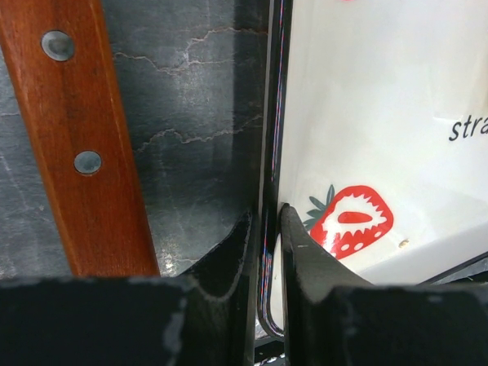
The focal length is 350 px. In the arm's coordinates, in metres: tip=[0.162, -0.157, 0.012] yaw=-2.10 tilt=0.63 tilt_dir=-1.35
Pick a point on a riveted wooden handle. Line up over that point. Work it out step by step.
Riveted wooden handle: pixel (39, 3)
Going straight down, the gripper lands at: (270, 215)
Error right in the picture ≈ -0.062 m
Error up in the picture ≈ 0.082 m
Picture right, in the arm's axes = (cos(yaw), sin(yaw)) = (cos(-2.10), sin(-2.10)) = (-0.505, -0.863)
Picture up, in the arm's axes = (-sin(yaw), cos(yaw)) = (0.863, -0.505)
Move = error right · picture right + error up · picture up = -0.062 · (-0.505, -0.863) + 0.082 · (0.863, -0.505) = (0.102, 0.012) m
Target = tip + move = (0.162, -0.157) + (0.102, 0.012) = (0.264, -0.145) m
Length of the move = √(0.102² + 0.012²) = 0.103 m
Lined up before moving (within 0.02 m)? 0.103 ≥ 0.02, so no
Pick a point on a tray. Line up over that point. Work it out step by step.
Tray: pixel (417, 186)
Going straight down, the gripper lands at: (270, 215)
Error right in the picture ≈ 0.098 m
Error up in the picture ≈ -0.015 m (measured in the arm's xy plane; from this camera angle, the point appears above the landing spot)
Picture right, in the arm's axes = (cos(yaw), sin(yaw)) = (cos(-2.10), sin(-2.10)) = (-0.505, -0.863)
Picture up, in the arm's axes = (-sin(yaw), cos(yaw)) = (0.863, -0.505)
Move = error right · picture right + error up · picture up = 0.098 · (-0.505, -0.863) + (-0.015) · (0.863, -0.505) = (-0.062, -0.077) m
Target = tip + move = (0.162, -0.157) + (-0.062, -0.077) = (0.100, -0.234) m
Length of the move = √((-0.062)² + (-0.077)²) = 0.099 m
Lined up before moving (within 0.02 m)? 0.099 ≥ 0.02, so no
